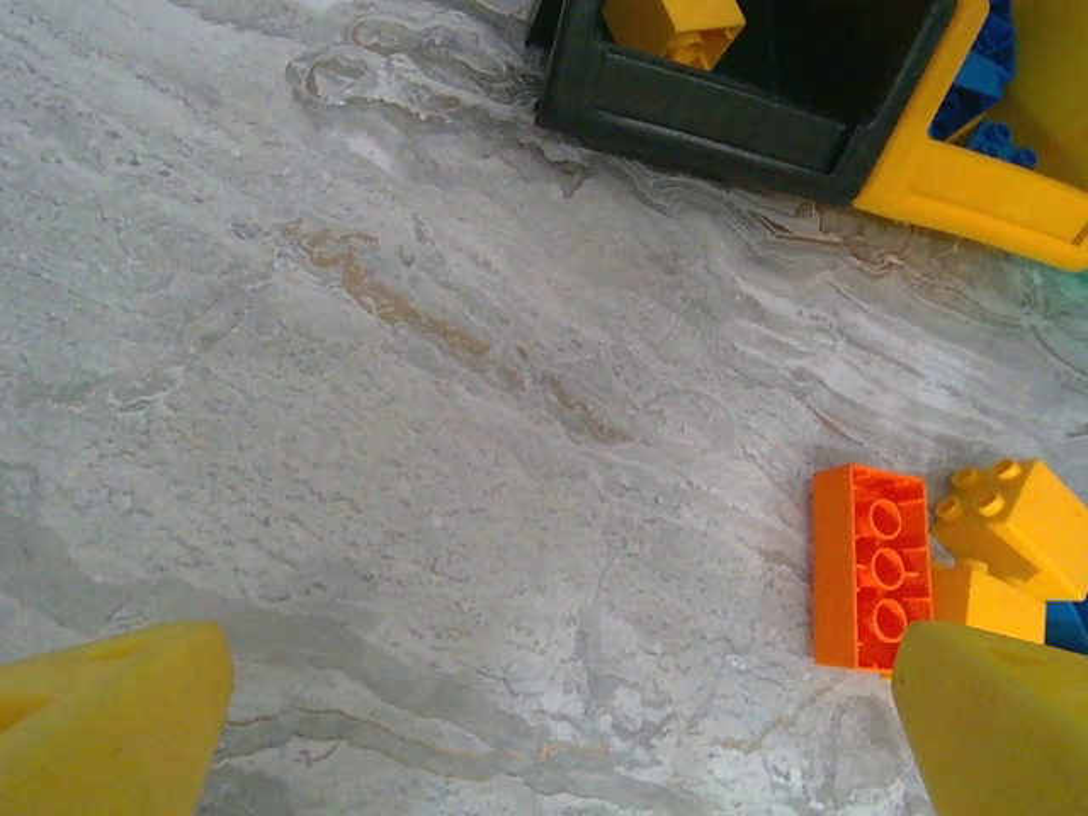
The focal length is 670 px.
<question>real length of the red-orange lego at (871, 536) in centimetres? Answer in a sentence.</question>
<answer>Tip to tip, the red-orange lego at (871, 536) measures about 6.3 centimeters.</answer>
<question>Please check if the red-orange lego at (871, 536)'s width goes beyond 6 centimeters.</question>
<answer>no</answer>
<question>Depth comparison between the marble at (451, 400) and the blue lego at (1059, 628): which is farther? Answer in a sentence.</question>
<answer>In terms of distance to the camera, between the marble at (451, 400) and the blue lego at (1059, 628) the larger belongs to the blue lego.</answer>
